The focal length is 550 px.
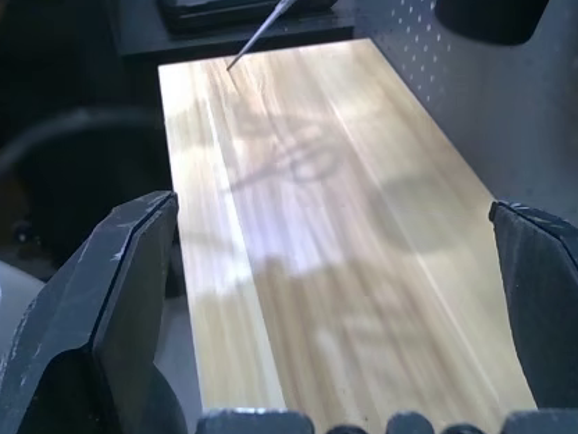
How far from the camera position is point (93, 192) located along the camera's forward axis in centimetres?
108.2

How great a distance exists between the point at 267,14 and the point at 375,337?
764 millimetres

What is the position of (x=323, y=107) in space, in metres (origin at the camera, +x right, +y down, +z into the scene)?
(0.038, -0.125, 0.624)

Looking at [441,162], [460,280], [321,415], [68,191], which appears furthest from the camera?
[68,191]

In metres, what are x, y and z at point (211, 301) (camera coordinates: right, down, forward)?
(-0.060, 0.065, 0.431)

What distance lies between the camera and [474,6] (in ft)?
0.98

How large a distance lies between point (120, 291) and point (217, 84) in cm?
60.4

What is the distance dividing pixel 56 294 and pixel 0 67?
3.103 feet

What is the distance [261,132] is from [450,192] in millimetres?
207

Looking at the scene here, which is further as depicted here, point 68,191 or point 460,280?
point 68,191

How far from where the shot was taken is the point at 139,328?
9.7cm

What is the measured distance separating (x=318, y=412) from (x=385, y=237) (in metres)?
0.17

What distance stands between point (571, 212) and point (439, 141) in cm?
19.2

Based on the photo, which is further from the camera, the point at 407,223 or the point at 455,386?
the point at 407,223

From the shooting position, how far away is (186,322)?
3.692ft

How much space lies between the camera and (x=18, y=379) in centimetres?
7.2

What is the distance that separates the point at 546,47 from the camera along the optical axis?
15.73 inches

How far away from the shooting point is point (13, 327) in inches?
15.24

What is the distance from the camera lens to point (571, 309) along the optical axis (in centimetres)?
9.2

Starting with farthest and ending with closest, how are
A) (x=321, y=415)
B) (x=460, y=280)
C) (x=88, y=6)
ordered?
1. (x=88, y=6)
2. (x=460, y=280)
3. (x=321, y=415)

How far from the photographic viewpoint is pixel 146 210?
0.11m

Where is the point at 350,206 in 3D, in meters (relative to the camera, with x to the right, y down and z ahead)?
(0.056, -0.010, 0.506)

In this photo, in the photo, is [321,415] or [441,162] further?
[441,162]
